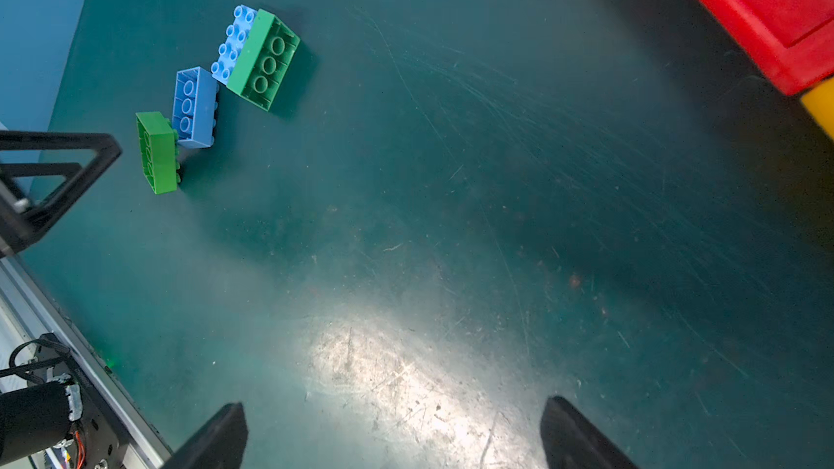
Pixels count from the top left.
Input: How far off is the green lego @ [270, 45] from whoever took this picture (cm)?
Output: about 26.3 cm
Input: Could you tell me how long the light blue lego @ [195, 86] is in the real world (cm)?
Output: about 6.8 cm
